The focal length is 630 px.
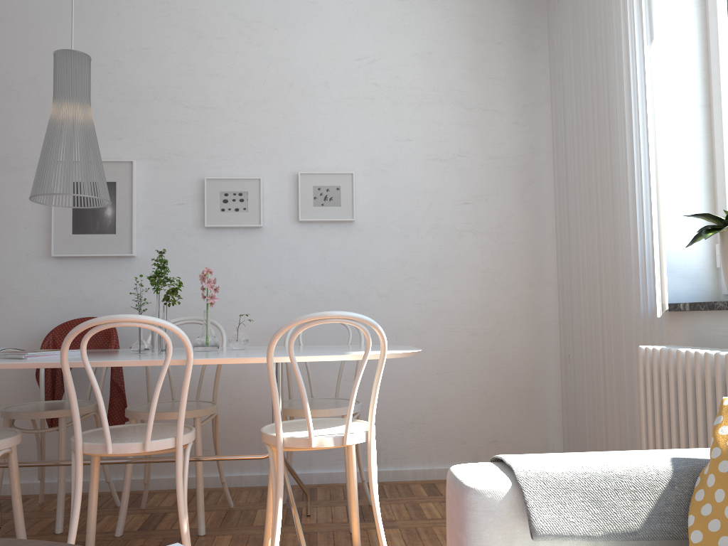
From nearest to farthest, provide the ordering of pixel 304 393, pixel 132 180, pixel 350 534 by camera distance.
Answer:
pixel 304 393 < pixel 350 534 < pixel 132 180

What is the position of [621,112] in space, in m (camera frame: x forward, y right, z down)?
(2.68, 1.09, -0.73)

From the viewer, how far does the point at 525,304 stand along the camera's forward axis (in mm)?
3593

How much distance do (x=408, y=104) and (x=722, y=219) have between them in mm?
1938

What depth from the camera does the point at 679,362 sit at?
2040 millimetres

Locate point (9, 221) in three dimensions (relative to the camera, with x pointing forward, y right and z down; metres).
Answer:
(3.40, -1.91, -0.34)

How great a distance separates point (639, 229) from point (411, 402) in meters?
1.56

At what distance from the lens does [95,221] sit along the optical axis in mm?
3393

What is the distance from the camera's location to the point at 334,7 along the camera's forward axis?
361 cm

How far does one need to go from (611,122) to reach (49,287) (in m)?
2.95

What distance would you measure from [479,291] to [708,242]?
1286 millimetres

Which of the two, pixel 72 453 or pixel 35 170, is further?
pixel 35 170

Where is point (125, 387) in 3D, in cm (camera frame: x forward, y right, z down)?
(340, -129, 56)

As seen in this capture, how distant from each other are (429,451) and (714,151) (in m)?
2.04

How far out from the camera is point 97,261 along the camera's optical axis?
11.2 ft

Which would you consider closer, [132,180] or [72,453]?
[72,453]

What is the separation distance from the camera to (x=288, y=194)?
353 cm

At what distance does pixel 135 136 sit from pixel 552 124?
90.3 inches

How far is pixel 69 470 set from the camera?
3.36m

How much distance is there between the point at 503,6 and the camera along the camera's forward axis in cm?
368

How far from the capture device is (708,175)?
2559mm

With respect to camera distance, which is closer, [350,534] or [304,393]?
[304,393]

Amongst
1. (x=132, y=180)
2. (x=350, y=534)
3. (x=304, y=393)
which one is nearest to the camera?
(x=304, y=393)
